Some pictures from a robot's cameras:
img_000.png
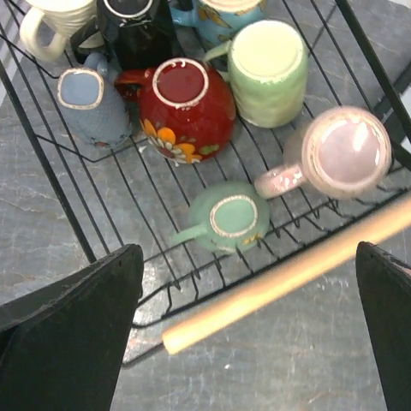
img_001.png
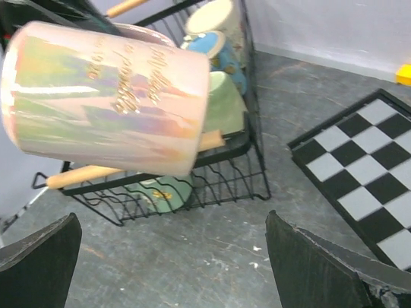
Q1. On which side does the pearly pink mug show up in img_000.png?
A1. Right.

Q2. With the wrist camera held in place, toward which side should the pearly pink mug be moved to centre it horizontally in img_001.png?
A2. Right.

